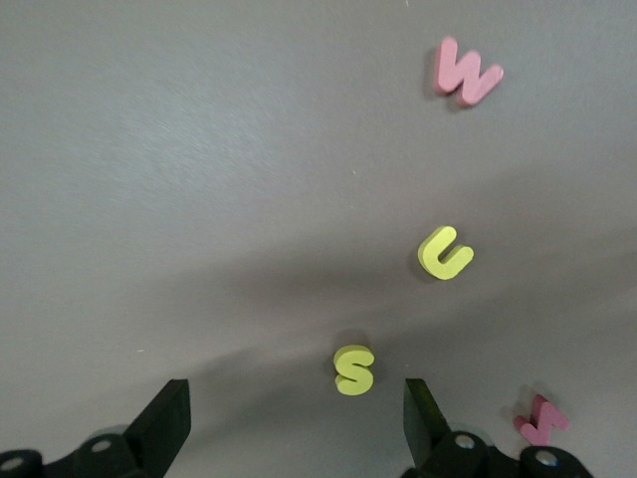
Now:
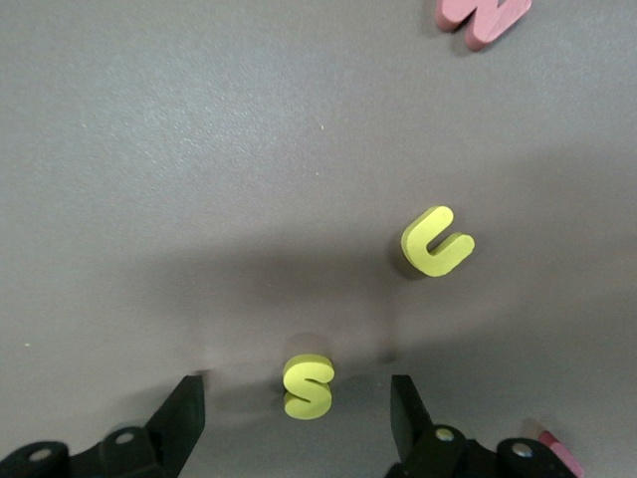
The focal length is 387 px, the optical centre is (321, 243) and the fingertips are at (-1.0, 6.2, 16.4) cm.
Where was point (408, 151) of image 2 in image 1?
[419, 186]
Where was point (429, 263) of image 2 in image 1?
[440, 269]
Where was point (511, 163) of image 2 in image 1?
[497, 190]
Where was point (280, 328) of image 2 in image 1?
[328, 326]
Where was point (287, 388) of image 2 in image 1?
[338, 372]
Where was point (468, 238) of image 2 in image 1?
[468, 249]
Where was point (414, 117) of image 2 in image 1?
[422, 159]
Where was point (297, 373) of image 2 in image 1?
[346, 360]
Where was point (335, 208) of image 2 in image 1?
[366, 232]
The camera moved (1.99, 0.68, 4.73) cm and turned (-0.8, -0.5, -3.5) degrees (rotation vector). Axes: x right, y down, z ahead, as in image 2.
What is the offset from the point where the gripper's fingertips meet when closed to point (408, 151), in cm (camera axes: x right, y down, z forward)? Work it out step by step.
Same point in image 1: (419, 186)
Lens distortion: small
Corrected for the turn = (419, 186) rotated by (0.8, 0.5, 3.5) degrees = (426, 187)
Shift in y = 187 − 151 = 36 px
Pixels from centre = 187 − 243 = -56 px
Depth = (focal length × move down − pixels from centre × move ahead) / shift = (387 × 0.68 − (-56) × 4.73) / 36 = (263.16 − (-264.88)) / 36 = 528.04 / 36 = 14.7 cm
Right of the camera = (x − centre x) × depth / focal length = (408 − 321) × 14.7 / 387 = 3.3 cm
Down from the camera = (y − centre y) × depth / focal length = (151 − 243) × 14.7 / 387 = -3.5 cm
Offset = (right, down, depth) − fingertips = (3.3, -3.5, 14.7) − (-1.0, 6.2, 16.4) = (4.3, -9.7, -1.7) cm
Is that point where the fingertips would close? no
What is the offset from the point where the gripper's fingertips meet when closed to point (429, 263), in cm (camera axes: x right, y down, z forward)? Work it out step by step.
Same point in image 1: (440, 269)
Lens distortion: small
Corrected for the turn = (440, 269) rotated by (0.8, 0.5, 3.5) degrees = (442, 271)
Shift in x = 442 − 429 = 13 px
Pixels from centre = 442 − 321 = 121 px
Depth = (focal length × move right − pixels from centre × move ahead) / shift = (387 × 1.99 − 121 × 4.73) / 13 = (770.13 − 572.33) / 13 = 197.8 / 13 = 15.2 cm
Right of the camera = (x − centre x) × depth / focal length = (429 − 321) × 15.2 / 387 = 4.2 cm
Down from the camera = (y − centre y) × depth / focal length = (263 − 243) × 15.2 / 387 = 0.8 cm
Offset = (right, down, depth) − fingertips = (4.2, 0.8, 15.2) − (-1.0, 6.2, 16.4) = (5.2, -5.4, -1.2) cm
Is that point where the fingertips would close? no
